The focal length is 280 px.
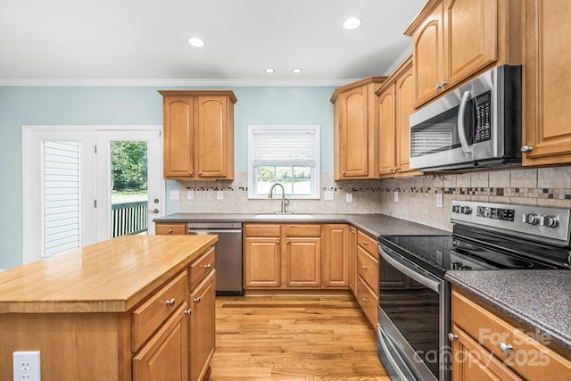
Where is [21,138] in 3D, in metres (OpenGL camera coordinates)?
(-3.55, 0.70, -3.71)

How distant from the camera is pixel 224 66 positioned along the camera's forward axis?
3303mm

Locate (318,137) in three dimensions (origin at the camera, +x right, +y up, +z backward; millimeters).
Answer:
(443, 716, -3746)

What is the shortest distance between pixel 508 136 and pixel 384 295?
122 cm

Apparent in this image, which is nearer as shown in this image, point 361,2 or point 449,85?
point 449,85

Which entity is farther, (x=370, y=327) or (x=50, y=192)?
(x=50, y=192)

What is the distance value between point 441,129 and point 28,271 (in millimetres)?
2151

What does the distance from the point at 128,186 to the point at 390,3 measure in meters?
3.63

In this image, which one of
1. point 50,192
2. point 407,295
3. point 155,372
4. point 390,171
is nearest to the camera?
point 155,372

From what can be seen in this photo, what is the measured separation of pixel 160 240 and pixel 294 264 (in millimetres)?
1702

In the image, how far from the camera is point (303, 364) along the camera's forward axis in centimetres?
197

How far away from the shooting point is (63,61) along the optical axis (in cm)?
320

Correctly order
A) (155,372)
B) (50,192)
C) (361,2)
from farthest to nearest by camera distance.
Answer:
(50,192) > (361,2) > (155,372)

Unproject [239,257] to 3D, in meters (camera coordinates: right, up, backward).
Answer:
(-0.52, -0.76, -3.12)

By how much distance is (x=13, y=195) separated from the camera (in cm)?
369

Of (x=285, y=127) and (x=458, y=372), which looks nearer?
(x=458, y=372)

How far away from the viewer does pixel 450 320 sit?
3.77 ft

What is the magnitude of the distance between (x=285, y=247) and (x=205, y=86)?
94.6 inches

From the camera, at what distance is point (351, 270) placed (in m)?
3.04

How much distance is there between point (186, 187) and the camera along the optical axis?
12.2ft

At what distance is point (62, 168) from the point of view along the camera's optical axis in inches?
146

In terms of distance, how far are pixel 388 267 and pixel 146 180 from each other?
10.7 feet

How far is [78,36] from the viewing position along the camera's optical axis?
8.78ft
